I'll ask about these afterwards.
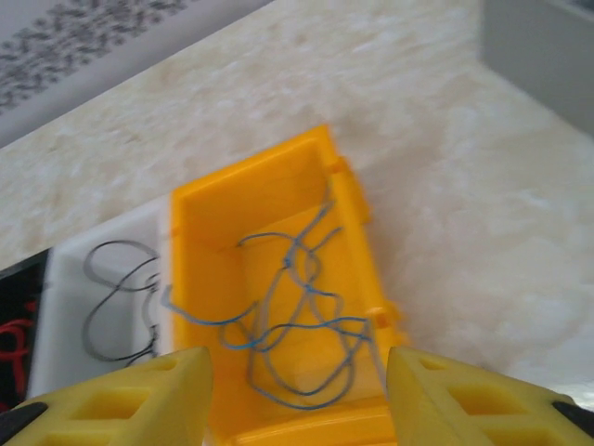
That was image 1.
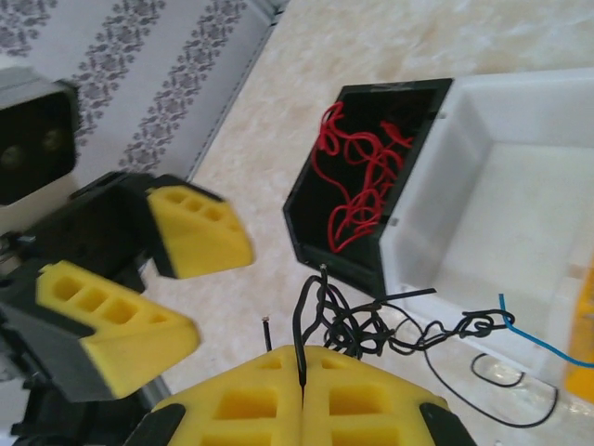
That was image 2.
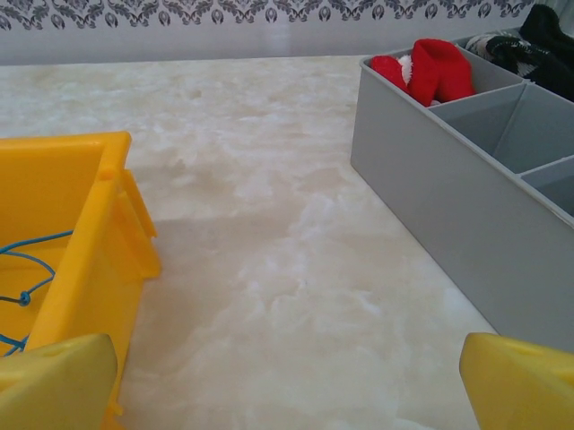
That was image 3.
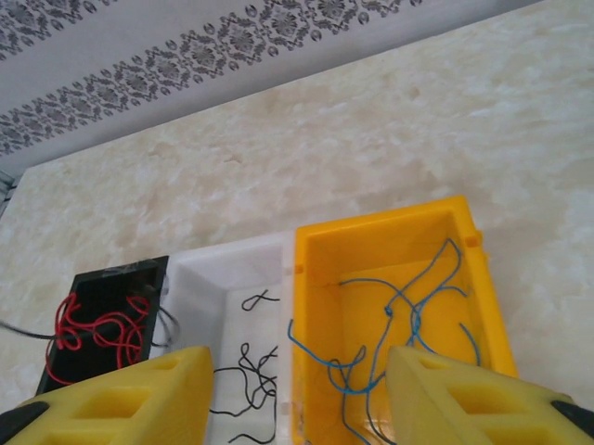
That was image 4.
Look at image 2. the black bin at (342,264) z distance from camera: 12.9 inches
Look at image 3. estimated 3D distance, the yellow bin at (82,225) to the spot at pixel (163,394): 3.5 inches
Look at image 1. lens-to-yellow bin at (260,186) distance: 10.0 inches
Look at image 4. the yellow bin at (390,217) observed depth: 9.8 inches
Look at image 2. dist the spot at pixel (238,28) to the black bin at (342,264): 26.5 inches
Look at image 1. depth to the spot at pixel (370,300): 6.8 inches
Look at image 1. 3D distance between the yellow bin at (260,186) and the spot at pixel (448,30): 8.4 inches
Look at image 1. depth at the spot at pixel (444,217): 9.9 inches
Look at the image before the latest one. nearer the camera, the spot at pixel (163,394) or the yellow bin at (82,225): the yellow bin at (82,225)
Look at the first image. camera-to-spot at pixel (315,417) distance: 7.8 inches
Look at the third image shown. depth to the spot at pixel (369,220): 9.3 inches
